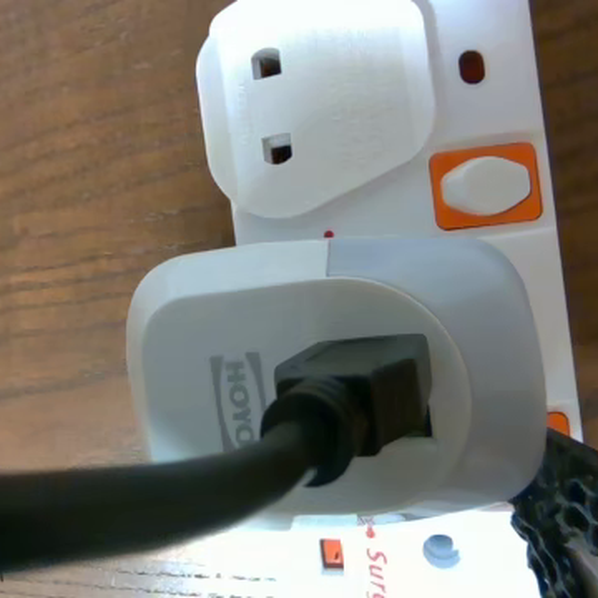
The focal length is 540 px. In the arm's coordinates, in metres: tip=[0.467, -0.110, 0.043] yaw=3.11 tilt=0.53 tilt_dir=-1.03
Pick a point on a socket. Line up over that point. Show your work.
Socket: at (550, 316)
Spot straight below the gripper: (291, 428)
Error right in the image: about 0.057 m
Error up in the image: about 0.032 m
Image right, in the arm's axes = (cos(yaw), sin(yaw)) = (cos(3.11), sin(3.11)) = (-1.000, 0.032)
Image up, in the arm's axes = (-sin(yaw), cos(yaw)) = (-0.032, -1.000)
Move = error right * image right + error up * image up = 0.057 * (-1.000, 0.032) + 0.032 * (-0.032, -1.000) = (-0.058, -0.030) m
Target = tip + move = (0.467, -0.110) + (-0.058, -0.030) = (0.409, -0.140) m
Length of the move = sqrt((-0.058)^2 + (-0.030)^2) = 0.065 m
Lined up before moving (within 0.02 m)? 0.065 >= 0.02, so no
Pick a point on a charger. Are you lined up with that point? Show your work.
Charger: at (122, 497)
Spot straight below the gripper: (291, 428)
Error right in the image: about 0.013 m (as if seen from straight overhead; perspective puts the point's pixel left of the landing spot)
Error up in the image: about 0.022 m (as if seen from straight overhead; perspective puts the point's pixel below the landing spot)
Image right, in the arm's axes = (cos(yaw), sin(yaw)) = (cos(3.11), sin(3.11)) = (-1.000, 0.032)
Image up, in the arm's axes = (-sin(yaw), cos(yaw)) = (-0.032, -1.000)
Move = error right * image right + error up * image up = 0.013 * (-1.000, 0.032) + 0.022 * (-0.032, -1.000) = (-0.014, -0.022) m
Target = tip + move = (0.467, -0.110) + (-0.014, -0.022) = (0.453, -0.132) m
Length of the move = sqrt((-0.014)^2 + (-0.022)^2) = 0.026 m
Lined up (within 0.02 m)? 0.026 >= 0.02, so no
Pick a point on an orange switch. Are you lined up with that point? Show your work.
Orange switch: at (487, 188)
Spot straight below the gripper: (291, 428)
Error right in the image: about 0.044 m
Error up in the image: about 0.056 m
Image right, in the arm's axes = (cos(yaw), sin(yaw)) = (cos(3.11), sin(3.11)) = (-1.000, 0.032)
Image up, in the arm's axes = (-sin(yaw), cos(yaw)) = (-0.032, -1.000)
Move = error right * image right + error up * image up = 0.044 * (-1.000, 0.032) + 0.056 * (-0.032, -1.000) = (-0.046, -0.055) m
Target = tip + move = (0.467, -0.110) + (-0.046, -0.055) = (0.421, -0.165) m
Length of the move = sqrt((-0.046)^2 + (-0.055)^2) = 0.072 m
Lined up (within 0.02 m)? 0.072 >= 0.02, so no
